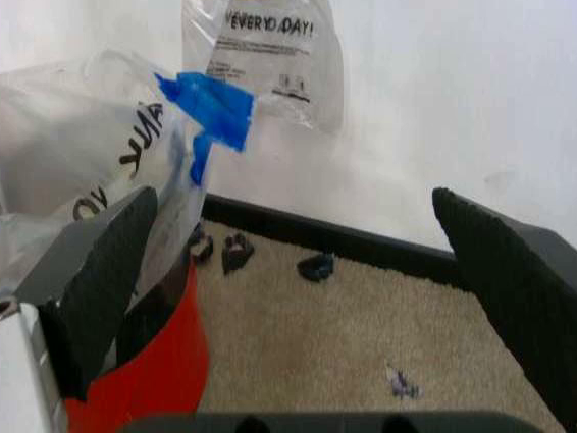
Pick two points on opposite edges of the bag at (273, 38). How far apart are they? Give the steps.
Physical span ≈ 20.6 cm
Edges: (185, 38), (336, 38)
Span in the image = 336 - 185 = 151 px
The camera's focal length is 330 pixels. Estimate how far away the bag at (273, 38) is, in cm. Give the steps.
Distance from the camera = focal length · physical span / span in the image = 330 · 20.6 / 151 = 45.0 cm
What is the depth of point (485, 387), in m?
0.42
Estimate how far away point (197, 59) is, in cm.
46.5
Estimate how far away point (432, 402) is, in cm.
42.0
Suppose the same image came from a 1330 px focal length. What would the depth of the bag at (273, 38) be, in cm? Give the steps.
Distance from the camera = focal length · physical span / span in the image = 1330 · 20.6 / 151 = 181.4 cm
